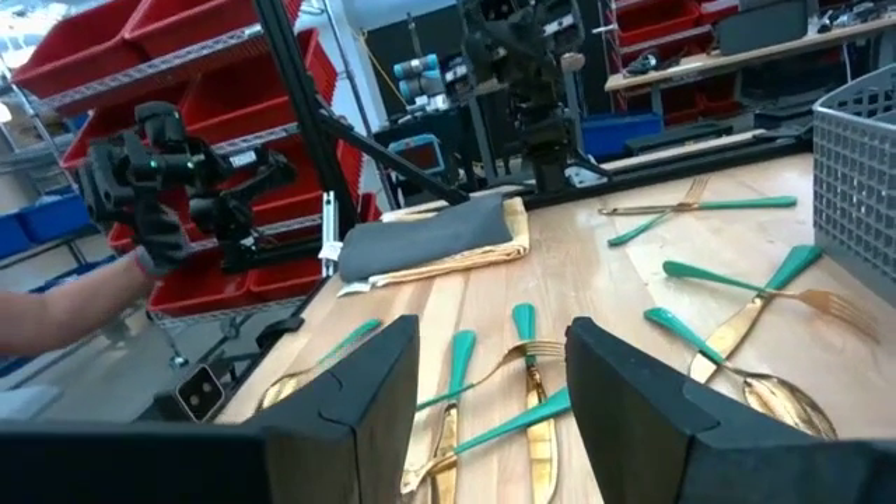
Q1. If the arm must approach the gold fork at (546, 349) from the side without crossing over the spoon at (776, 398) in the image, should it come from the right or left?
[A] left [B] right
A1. A

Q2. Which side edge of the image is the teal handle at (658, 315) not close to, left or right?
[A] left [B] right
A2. A

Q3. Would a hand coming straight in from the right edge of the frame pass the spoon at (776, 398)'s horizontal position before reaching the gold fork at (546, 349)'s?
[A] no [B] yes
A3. B

